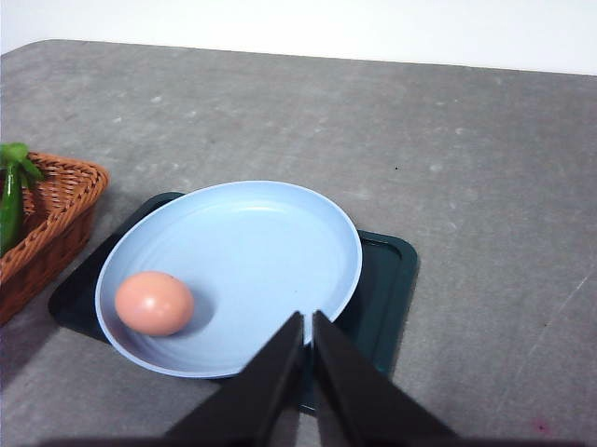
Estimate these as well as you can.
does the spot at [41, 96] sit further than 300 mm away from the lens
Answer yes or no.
yes

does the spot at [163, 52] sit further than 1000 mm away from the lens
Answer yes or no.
no

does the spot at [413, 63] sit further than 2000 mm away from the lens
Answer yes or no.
no

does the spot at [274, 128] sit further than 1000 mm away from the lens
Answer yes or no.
no

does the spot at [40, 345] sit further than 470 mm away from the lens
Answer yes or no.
no

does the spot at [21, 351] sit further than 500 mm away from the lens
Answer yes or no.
no

